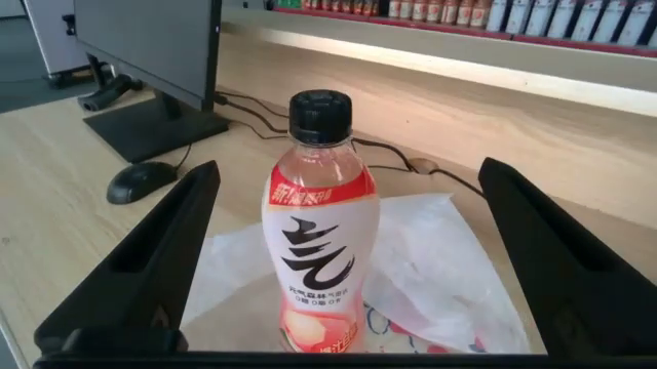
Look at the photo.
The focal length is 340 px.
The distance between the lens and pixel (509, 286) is 326 millimeters.
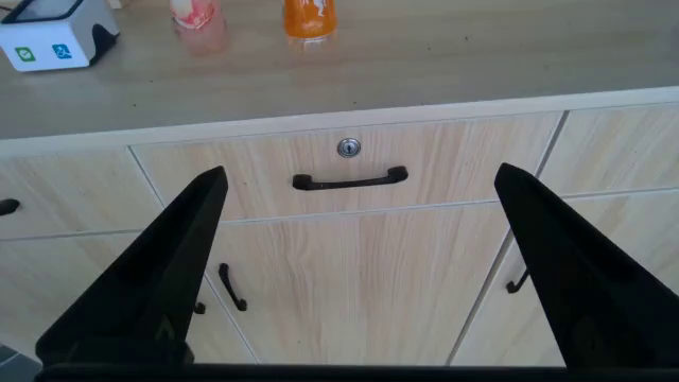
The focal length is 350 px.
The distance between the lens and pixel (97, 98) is 393 millimeters.
